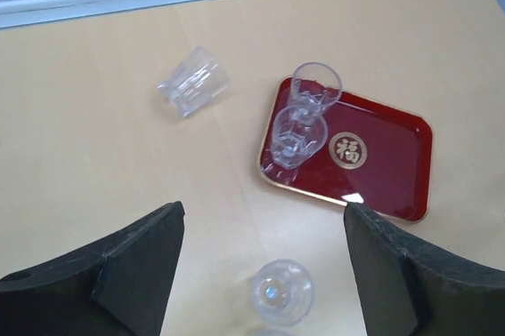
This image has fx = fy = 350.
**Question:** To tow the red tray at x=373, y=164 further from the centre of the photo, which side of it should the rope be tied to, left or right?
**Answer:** right

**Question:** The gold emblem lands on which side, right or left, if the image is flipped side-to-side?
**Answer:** left

